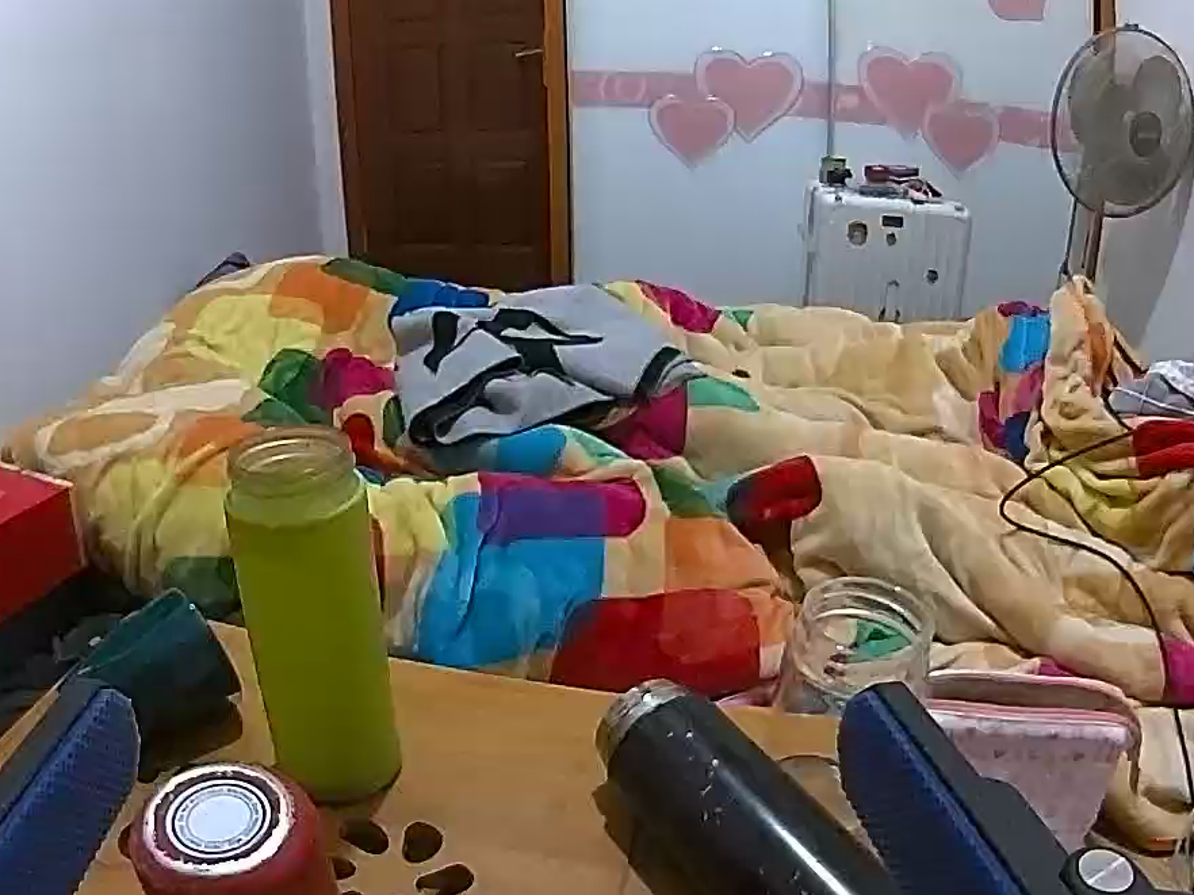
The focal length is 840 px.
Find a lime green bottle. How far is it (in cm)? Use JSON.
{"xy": [299, 527], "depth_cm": 32.6}
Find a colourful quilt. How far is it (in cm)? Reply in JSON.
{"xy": [758, 503], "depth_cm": 72.9}
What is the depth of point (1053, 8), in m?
1.565
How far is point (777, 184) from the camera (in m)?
2.028
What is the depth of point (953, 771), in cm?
8.7
